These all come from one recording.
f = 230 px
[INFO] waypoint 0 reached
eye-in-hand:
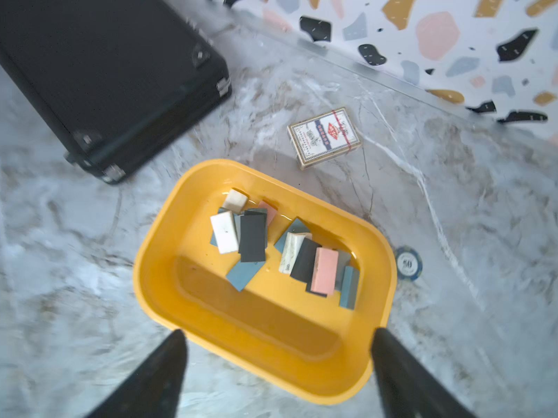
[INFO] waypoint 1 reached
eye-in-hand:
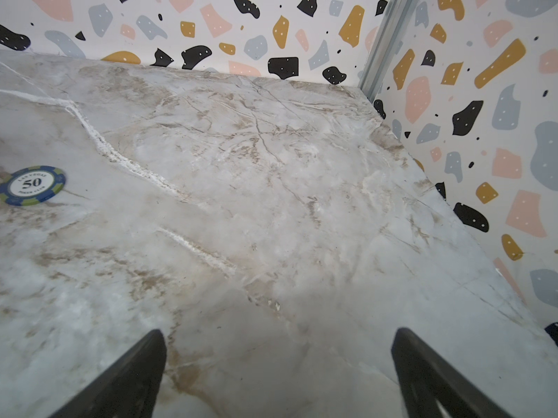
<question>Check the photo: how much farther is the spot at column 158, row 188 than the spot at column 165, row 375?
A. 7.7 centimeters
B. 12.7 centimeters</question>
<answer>A</answer>
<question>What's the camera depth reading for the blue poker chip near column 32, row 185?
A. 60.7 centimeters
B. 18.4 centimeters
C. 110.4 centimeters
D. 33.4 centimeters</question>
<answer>B</answer>
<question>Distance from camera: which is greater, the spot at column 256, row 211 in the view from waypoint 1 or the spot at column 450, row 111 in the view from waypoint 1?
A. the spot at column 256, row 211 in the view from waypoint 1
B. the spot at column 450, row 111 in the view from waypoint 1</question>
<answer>B</answer>
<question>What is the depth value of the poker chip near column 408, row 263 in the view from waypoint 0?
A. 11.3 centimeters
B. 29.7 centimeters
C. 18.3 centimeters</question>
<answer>B</answer>
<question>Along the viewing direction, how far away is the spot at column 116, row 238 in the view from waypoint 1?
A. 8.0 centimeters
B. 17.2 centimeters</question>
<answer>B</answer>
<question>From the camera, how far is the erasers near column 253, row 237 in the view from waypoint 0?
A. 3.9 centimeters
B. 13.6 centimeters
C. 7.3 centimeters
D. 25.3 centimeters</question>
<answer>D</answer>
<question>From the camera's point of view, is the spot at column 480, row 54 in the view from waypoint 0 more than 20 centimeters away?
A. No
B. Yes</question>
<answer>B</answer>
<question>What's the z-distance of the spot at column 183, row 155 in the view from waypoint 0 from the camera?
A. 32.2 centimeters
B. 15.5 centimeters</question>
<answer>A</answer>
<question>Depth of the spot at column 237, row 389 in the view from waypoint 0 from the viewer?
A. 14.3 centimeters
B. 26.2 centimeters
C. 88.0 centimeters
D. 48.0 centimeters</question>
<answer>B</answer>
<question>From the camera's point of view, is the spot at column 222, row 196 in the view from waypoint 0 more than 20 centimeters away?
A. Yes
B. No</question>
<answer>A</answer>
